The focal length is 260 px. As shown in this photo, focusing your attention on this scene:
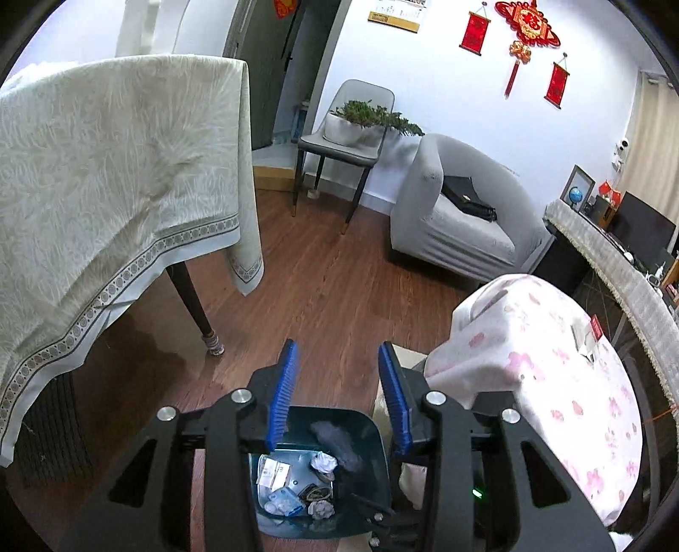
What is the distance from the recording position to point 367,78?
1.224 metres

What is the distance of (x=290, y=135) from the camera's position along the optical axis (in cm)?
274.8

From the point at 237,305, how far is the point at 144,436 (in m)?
0.849

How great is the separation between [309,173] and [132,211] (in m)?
1.587

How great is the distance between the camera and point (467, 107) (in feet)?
3.828

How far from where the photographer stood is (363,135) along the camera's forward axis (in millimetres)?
1249

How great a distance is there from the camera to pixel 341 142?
1.211 m

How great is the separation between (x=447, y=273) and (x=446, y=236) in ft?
1.168

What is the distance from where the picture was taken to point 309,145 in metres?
1.134

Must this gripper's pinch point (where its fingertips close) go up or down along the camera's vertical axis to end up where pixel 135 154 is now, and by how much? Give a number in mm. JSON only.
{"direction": "up", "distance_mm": 164}

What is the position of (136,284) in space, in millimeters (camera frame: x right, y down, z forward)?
(-249, 4, 254)

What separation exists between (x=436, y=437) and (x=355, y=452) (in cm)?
49.5

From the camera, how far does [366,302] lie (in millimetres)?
1025

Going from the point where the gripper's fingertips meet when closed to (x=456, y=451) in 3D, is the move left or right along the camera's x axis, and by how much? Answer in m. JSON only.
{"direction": "right", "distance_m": 0.032}

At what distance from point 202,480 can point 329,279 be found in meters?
0.855

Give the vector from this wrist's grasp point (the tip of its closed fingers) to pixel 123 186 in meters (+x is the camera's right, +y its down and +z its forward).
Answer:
(-0.218, -0.132, 0.055)

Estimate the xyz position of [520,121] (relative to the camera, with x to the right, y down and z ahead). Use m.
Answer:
(1.138, -0.997, 1.086)

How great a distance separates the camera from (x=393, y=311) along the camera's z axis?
1023 mm

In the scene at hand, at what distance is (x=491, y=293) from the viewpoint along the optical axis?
0.414 metres

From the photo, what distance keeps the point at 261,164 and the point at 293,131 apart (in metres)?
1.165

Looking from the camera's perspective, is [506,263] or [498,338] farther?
[506,263]

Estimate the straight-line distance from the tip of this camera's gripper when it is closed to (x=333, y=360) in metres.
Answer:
0.694

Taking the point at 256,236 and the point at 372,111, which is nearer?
the point at 256,236

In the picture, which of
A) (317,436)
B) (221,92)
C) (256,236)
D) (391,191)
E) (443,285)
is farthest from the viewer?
(391,191)

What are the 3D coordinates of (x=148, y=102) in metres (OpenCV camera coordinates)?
(-0.187, -0.176, 0.159)

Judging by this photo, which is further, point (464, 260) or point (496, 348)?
point (464, 260)

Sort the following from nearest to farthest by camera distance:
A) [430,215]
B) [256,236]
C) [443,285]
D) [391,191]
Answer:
[256,236], [430,215], [443,285], [391,191]
